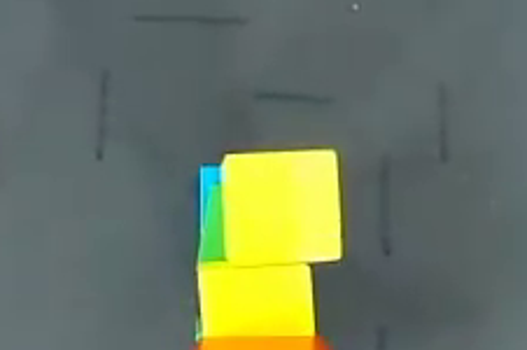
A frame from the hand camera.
the yellow cube at pixel (280, 197) physical width (centimeters): 3.0
the yellow cube at pixel (280, 197) depth from viewpoint (centimeters): 12.9
